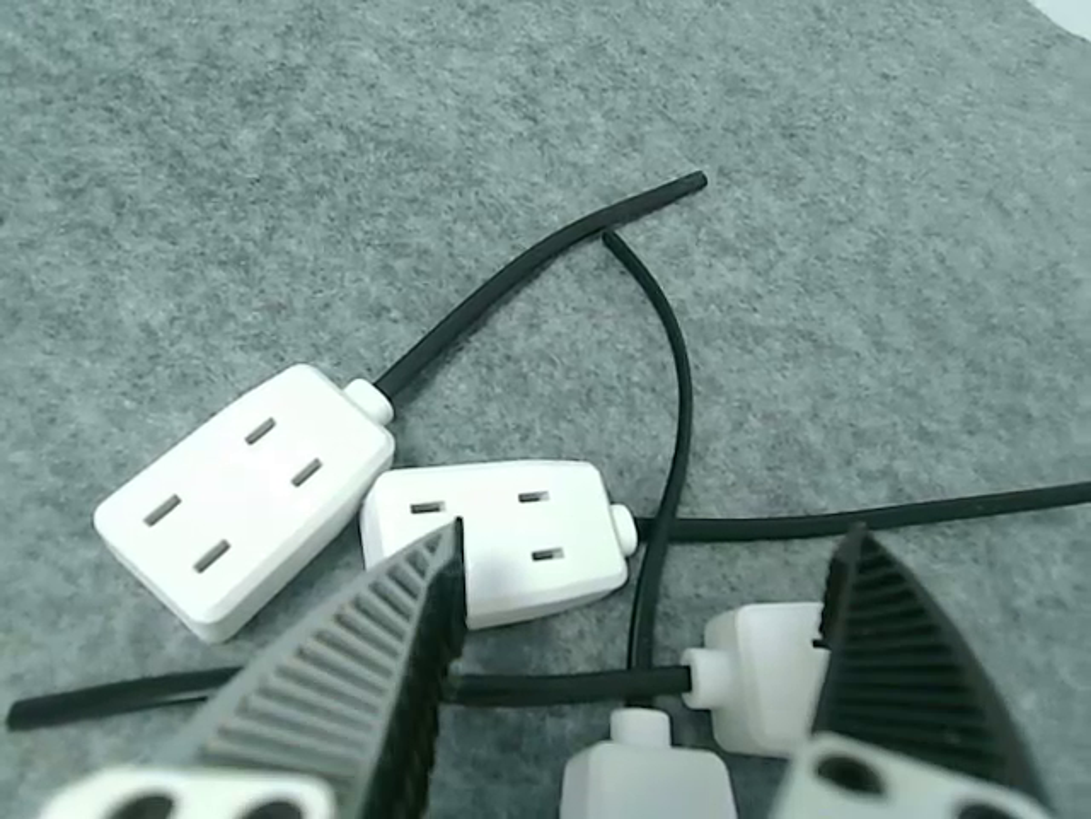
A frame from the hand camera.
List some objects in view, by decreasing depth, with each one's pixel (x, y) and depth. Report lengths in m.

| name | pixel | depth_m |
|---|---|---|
| white power strip | [759, 671] | 0.153 |
| white power strip | [542, 538] | 0.151 |
| white power strip | [636, 773] | 0.139 |
| white power strip | [222, 521] | 0.136 |

